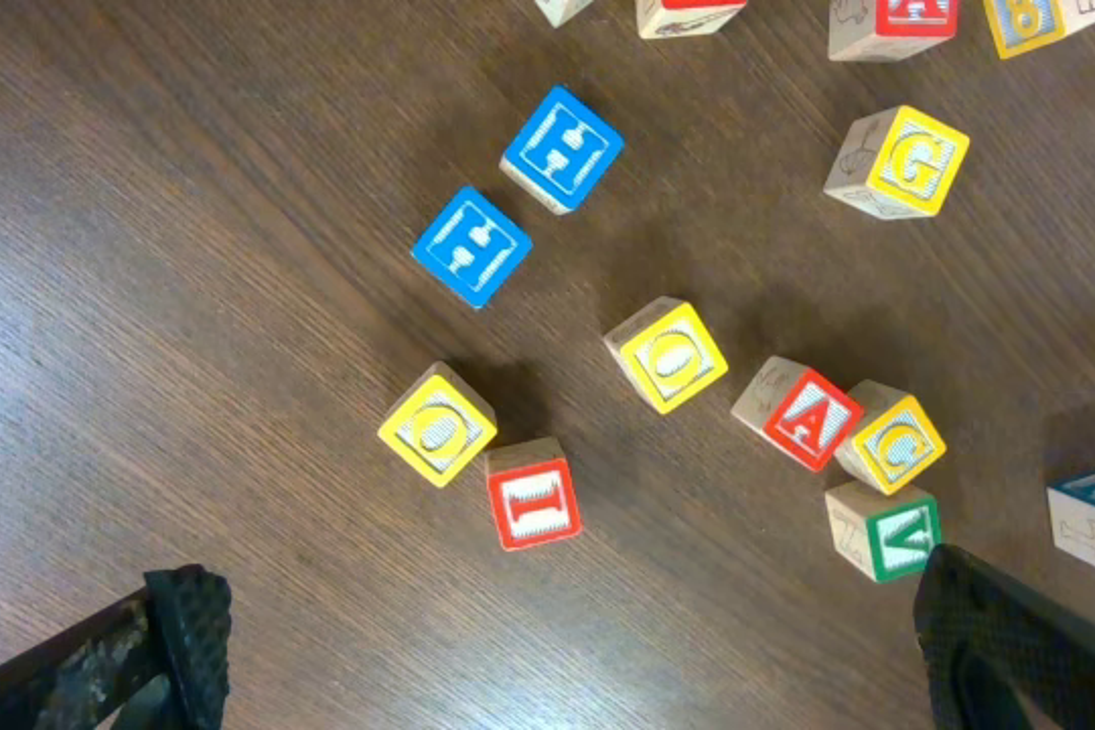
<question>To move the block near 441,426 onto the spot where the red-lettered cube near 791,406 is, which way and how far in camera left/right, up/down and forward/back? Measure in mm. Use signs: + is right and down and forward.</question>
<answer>(127, -6, 13)</answer>
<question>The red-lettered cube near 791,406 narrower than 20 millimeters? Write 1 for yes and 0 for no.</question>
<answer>0</answer>
